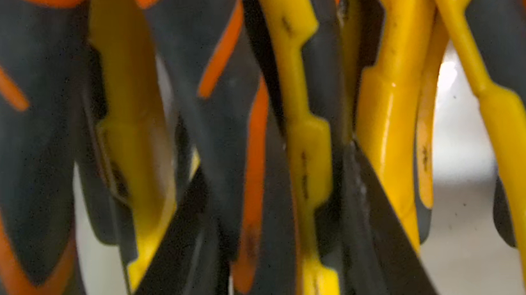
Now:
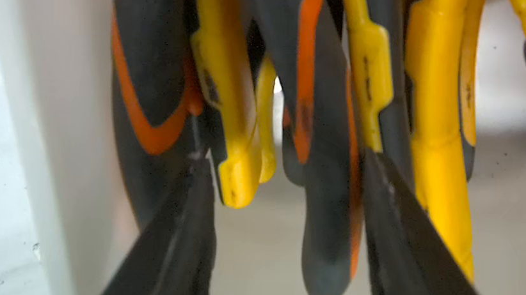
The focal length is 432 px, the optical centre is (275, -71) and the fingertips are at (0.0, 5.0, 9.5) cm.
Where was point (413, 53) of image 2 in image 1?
[363, 125]
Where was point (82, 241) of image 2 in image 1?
out of view
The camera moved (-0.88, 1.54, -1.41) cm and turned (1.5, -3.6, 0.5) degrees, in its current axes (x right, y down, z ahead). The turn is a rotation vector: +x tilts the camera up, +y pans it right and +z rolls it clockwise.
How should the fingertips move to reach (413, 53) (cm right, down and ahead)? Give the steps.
Match in image 1: (363, 125)
Lens distortion: small
With the camera's turn undone = (363, 125) rotated by (-1.5, 3.6, -0.5) degrees = (395, 141)
Parallax in y = 141 - 53 = 88 px
Pixels from centre = 141 - (-71) = 212 px
Depth = (focal length · move down - pixels from centre · move ahead) / parallax = (432 · 1.54 - 212 · (-1.41)) / 88 = (665.28 - (-298.92)) / 88 = 964.2 / 88 = 11.0 cm
Right of the camera ≈ 3.5 cm
Down from the camera ≈ 3.0 cm
From the fingertips = (right, down, depth) - fingertips = (3.5, 3.0, 11.0) - (0.0, 5.0, 9.5) = (3.5, -2.0, 1.5) cm
Between the fingers? no
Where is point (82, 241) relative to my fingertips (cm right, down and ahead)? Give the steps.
Match in image 1: out of view, so can't triangulate
Depth ≈ 8.5 cm
Right of the camera ≈ -3.8 cm
Down from the camera ≈ 5.8 cm
From the fingertips = (right, down, depth) - fingertips = (-3.8, 5.8, 8.5) - (0.0, 5.0, 9.5) = (-3.8, 0.8, -1.0) cm
Between the fingers? maybe
